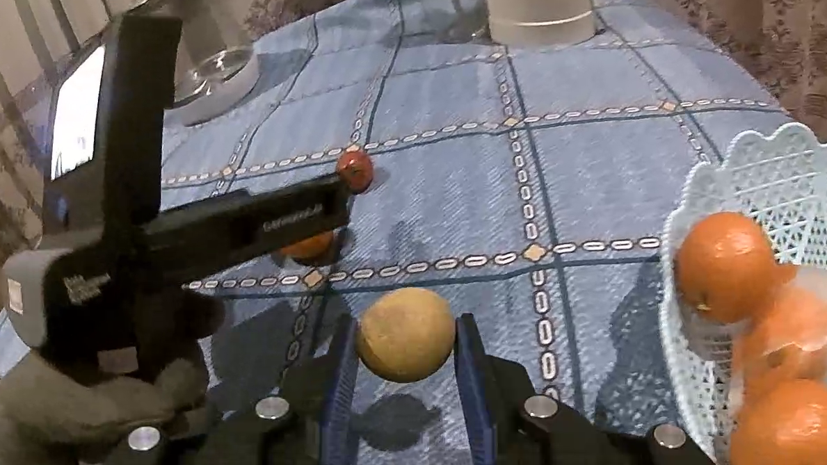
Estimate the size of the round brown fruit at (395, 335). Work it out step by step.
Physical size ≈ 2.6 cm
Endpoints: (357, 335), (454, 335)
Apparent size = 454 - 357 = 97 px
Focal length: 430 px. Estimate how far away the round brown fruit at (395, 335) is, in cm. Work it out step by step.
Depth = focal length * physical size / apparent size = 430 * 2.6 / 97 = 11.5 cm
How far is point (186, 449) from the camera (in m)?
0.067
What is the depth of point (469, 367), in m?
0.095
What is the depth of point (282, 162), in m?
0.357
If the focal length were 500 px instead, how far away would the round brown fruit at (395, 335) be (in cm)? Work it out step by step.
Depth = focal length * physical size / apparent size = 500 * 2.6 / 97 = 13.4 cm
